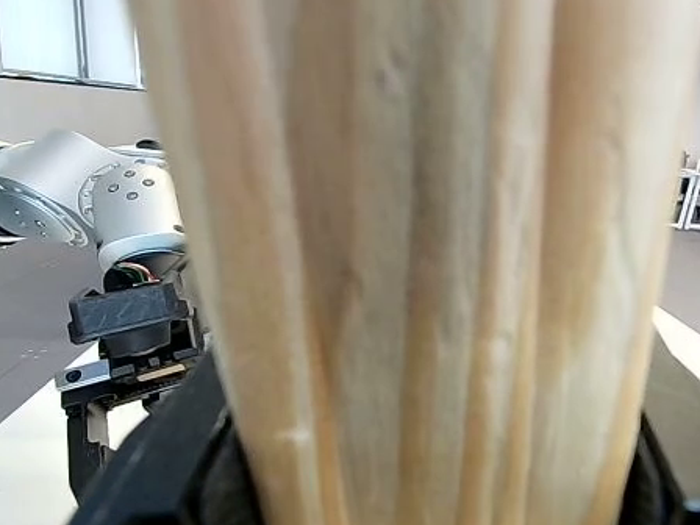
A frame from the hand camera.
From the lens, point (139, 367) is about 24.1 cm away.
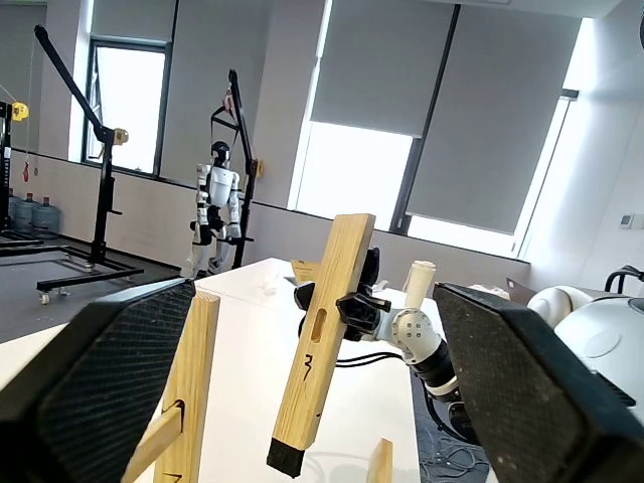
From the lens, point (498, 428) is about 6.5 cm away.
